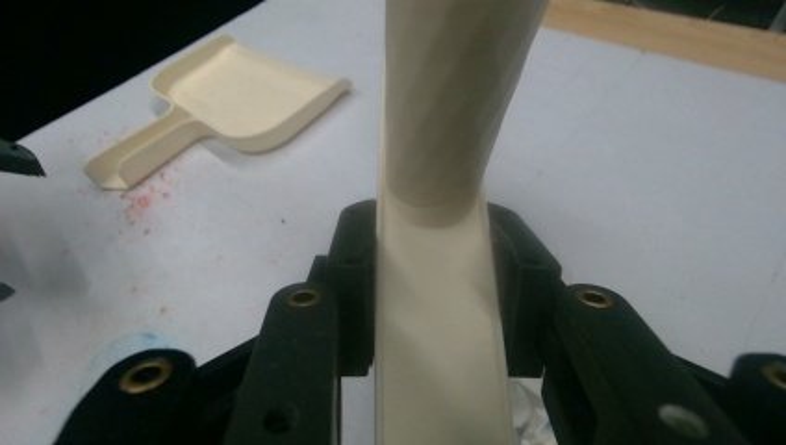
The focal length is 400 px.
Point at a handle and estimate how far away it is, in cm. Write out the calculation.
Pixel: (119, 169)
Endpoints: (96, 182), (195, 120)
Span in the image = sqrt((195 - 96)**2 + (182 - 120)**2) = 117 px
Physical span ~ 8.5 cm
Depth = focal length * physical span / span in the image = 400 * 8.5 / 117 = 29.1 cm
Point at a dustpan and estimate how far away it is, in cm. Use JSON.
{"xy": [243, 99], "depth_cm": 34.9}
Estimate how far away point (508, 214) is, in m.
0.101
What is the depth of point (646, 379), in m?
0.053
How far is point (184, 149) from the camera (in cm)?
31.8
